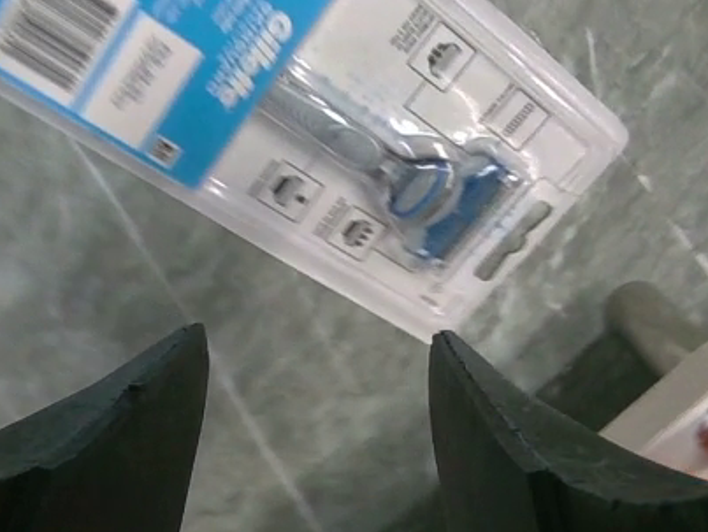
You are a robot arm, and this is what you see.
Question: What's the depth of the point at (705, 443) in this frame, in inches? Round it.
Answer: Roughly 9in.

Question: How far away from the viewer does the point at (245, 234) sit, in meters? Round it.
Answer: The depth is 0.23m.

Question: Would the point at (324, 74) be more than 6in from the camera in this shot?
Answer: yes

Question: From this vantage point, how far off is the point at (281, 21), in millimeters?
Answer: It's roughly 177mm from the lens.

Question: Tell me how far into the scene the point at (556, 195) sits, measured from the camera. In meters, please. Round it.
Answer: 0.24m from the camera.

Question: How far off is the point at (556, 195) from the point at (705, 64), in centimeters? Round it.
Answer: 6cm

